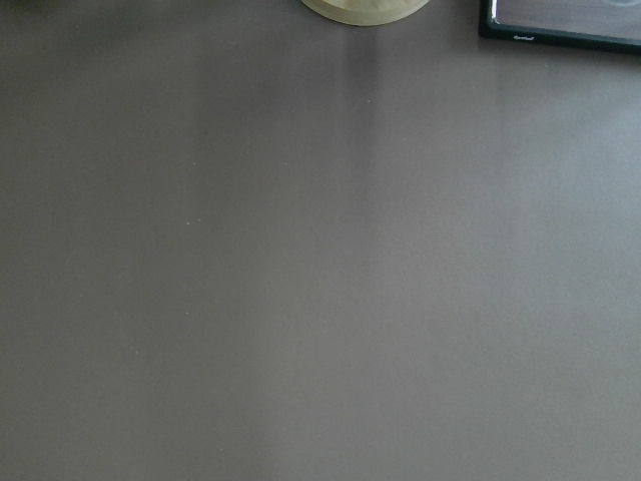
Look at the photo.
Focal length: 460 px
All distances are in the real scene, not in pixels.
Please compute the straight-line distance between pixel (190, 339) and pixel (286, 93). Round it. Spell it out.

Twenty-one centimetres

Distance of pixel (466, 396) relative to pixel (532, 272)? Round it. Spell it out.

Eleven centimetres

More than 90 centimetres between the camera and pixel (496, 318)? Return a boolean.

False

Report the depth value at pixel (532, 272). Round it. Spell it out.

Thirty-seven centimetres

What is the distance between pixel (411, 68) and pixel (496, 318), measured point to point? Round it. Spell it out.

Twenty-one centimetres

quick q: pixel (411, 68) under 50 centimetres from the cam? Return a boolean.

True

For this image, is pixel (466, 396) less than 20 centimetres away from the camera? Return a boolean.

False

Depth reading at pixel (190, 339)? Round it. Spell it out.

Thirty-six centimetres

